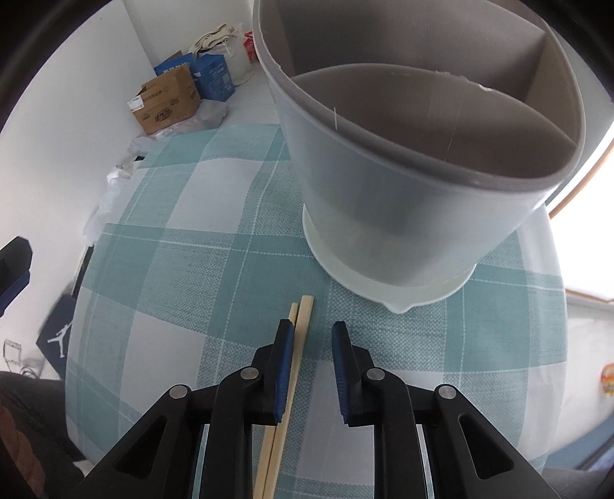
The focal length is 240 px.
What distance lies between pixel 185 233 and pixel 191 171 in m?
0.070

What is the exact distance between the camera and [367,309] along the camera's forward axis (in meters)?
0.129

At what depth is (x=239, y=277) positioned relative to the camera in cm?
14.4

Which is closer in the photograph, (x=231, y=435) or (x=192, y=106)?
(x=231, y=435)

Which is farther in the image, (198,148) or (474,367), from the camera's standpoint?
(198,148)

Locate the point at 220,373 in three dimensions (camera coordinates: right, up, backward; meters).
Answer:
(-0.055, -0.063, -0.121)

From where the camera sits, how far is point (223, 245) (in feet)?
0.504

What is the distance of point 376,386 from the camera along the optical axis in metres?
0.065

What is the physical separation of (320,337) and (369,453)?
2.93 inches

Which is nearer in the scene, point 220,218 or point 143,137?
point 220,218

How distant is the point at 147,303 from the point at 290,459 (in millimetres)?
143

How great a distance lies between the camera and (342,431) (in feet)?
0.341

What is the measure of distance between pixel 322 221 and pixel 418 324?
8.2 centimetres

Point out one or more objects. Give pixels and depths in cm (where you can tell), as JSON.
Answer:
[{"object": "checked tablecloth", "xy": [192, 269], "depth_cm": 14.9}, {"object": "grey utensil holder", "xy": [415, 154]}]

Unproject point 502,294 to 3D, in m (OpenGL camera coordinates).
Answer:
(0.127, -0.019, -0.121)

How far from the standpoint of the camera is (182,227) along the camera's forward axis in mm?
163

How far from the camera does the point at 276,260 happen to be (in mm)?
146

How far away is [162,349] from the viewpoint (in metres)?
0.128
